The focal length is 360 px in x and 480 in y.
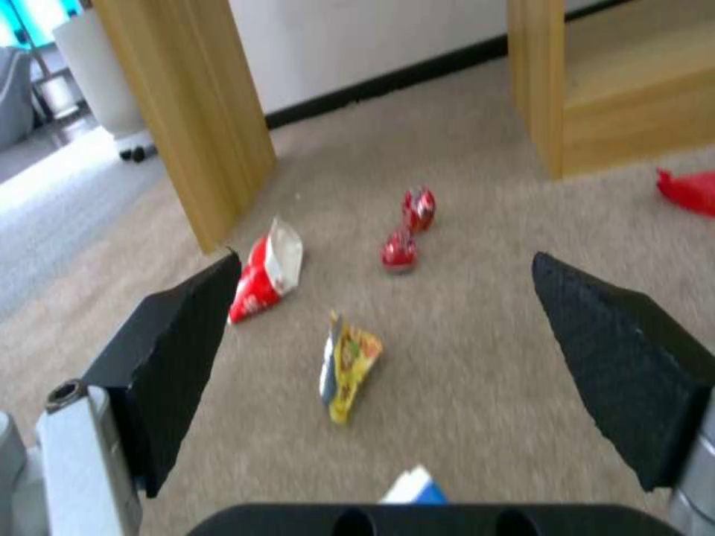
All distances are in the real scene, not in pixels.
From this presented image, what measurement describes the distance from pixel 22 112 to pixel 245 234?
19.767 ft

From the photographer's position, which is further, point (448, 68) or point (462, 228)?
point (448, 68)

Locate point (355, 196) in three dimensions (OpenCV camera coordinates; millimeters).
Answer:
(-8, -102, 731)

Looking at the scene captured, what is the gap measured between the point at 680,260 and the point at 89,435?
52.6cm

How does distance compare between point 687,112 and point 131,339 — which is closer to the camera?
point 131,339

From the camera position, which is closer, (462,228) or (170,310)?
(170,310)

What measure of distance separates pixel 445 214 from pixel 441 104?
44.1cm

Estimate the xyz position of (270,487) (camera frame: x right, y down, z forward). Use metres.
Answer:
(-0.088, 0.167, 0.360)

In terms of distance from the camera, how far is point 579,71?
1.864 feet

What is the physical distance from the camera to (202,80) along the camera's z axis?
780 millimetres

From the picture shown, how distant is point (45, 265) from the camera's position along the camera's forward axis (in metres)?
0.943

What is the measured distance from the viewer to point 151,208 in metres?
1.016

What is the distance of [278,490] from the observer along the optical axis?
356mm

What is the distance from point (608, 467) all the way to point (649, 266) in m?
0.211

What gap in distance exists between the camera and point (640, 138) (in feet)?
1.656

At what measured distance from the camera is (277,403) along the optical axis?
1.410 ft

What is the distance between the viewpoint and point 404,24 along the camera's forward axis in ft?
3.512

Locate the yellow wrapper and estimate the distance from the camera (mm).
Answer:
(346, 365), 414 mm
